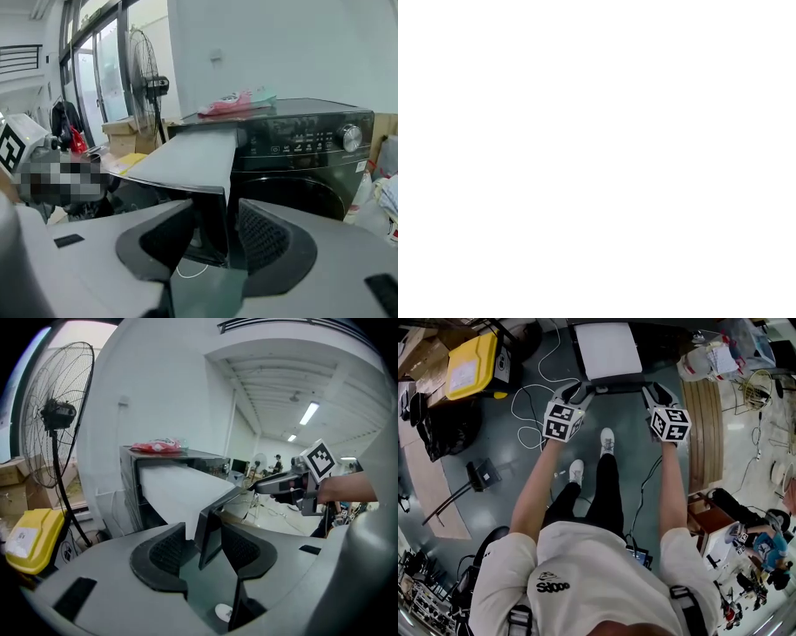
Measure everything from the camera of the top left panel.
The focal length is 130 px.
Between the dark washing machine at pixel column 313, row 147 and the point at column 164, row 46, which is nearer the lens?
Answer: The dark washing machine at pixel column 313, row 147.
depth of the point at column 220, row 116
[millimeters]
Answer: 371 mm.
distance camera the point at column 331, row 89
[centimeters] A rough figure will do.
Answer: 62 cm.
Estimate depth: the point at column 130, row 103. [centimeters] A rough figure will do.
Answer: 170 cm.
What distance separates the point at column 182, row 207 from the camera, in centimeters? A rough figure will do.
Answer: 9 cm.
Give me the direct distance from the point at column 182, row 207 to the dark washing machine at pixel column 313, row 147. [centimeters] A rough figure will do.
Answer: 32 cm.
